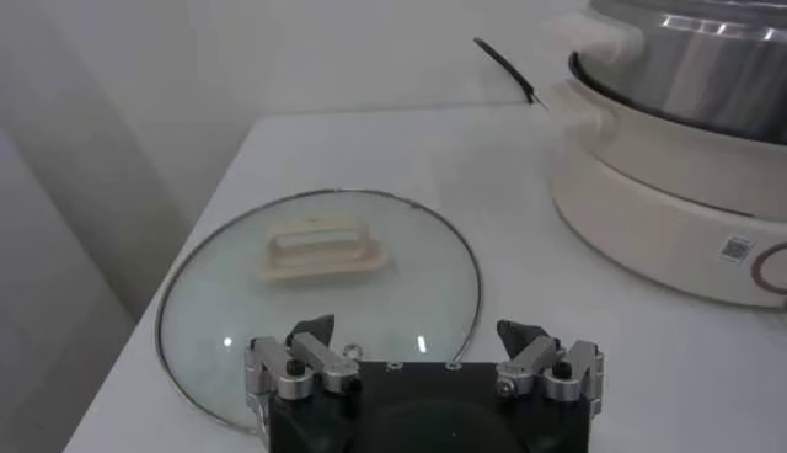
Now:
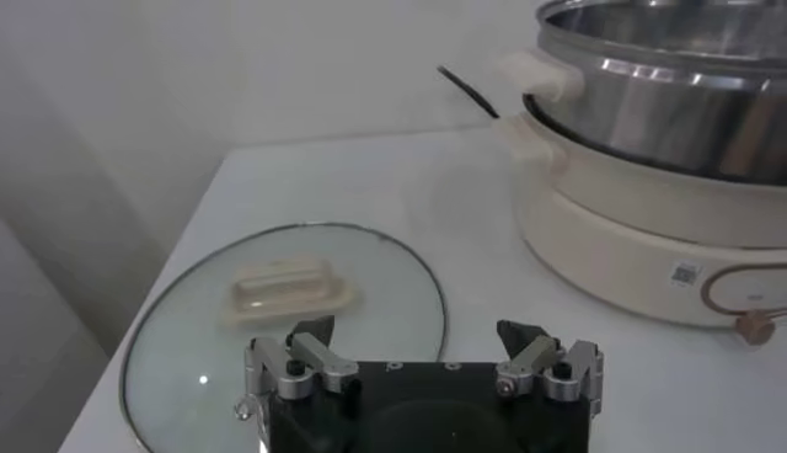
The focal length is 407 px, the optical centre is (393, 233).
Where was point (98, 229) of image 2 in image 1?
[130, 193]
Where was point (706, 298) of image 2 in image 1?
[756, 275]
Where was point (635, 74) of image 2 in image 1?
[699, 30]
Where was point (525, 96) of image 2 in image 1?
[571, 62]
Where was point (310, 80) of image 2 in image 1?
[343, 49]
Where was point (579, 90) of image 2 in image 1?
[638, 48]
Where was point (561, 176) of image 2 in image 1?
[606, 144]
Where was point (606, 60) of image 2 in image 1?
[668, 17]
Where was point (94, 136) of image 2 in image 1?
[128, 99]
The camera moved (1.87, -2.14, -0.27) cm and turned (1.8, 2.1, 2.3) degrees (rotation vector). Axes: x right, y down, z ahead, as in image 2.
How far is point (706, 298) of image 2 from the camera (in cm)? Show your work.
Match in image 1: (756, 275)
Lens distortion: small
With the camera's turn undone = (756, 275) rotated by (-1.8, -2.1, -2.3) degrees = (733, 273)
Disparity in x = 733 - 706 = 27 px
Pixels from centre = 733 - 393 = 340 px
Depth = (focal length × move right - pixels from centre × move ahead) / disparity = (407 × 1.87 - 340 × (-0.27)) / 27 = (761.09 - (-91.8)) / 27 = 852.89 / 27 = 31.6 cm
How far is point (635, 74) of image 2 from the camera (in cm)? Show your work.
Match in image 1: (699, 30)
Lens distortion: small
With the camera's turn undone = (699, 30) rotated by (-1.8, -2.1, -2.3) degrees = (664, 39)
Disparity in y = 39 - 74 = -35 px
Pixels from centre = 39 - 233 = -194 px
Depth = (focal length × move down - pixels from centre × move ahead) / disparity = (407 × (-2.14) - (-194) × (-0.27)) / (-35) = (-870.98 - 52.38) / (-35) = -923.36 / (-35) = 26.4 cm
